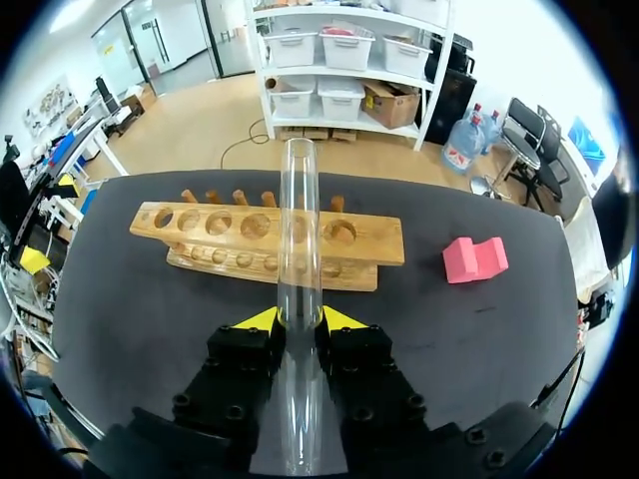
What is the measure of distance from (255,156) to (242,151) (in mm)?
144

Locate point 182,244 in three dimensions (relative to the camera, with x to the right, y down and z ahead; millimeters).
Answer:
(-144, 15, 215)

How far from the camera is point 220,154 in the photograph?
151.2cm

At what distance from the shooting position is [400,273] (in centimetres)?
21.0

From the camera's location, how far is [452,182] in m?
1.252

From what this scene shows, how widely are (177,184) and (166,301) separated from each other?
18.6 cm

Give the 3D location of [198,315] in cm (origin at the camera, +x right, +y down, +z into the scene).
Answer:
(-11.7, 9.1, 19.5)

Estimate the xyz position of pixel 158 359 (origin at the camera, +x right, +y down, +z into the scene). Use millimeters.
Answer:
(-172, 148, 165)

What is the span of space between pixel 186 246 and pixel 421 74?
1468 mm

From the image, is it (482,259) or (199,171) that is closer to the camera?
(482,259)

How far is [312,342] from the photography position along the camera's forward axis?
9.0cm

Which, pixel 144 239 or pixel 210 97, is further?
pixel 210 97

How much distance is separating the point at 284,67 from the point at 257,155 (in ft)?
2.225

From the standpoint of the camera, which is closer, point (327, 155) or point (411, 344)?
point (411, 344)

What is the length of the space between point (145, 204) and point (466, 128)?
5.478ft

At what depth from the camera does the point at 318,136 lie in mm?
1459

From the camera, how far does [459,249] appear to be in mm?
182

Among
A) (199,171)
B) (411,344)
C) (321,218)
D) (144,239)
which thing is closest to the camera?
(321,218)

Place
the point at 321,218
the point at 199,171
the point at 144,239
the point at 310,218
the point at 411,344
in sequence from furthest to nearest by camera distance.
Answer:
the point at 199,171 → the point at 144,239 → the point at 411,344 → the point at 321,218 → the point at 310,218

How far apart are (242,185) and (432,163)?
1564 millimetres

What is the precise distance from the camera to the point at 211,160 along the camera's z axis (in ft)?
4.884

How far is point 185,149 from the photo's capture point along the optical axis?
160.7 centimetres

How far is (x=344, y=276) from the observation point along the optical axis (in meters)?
0.197
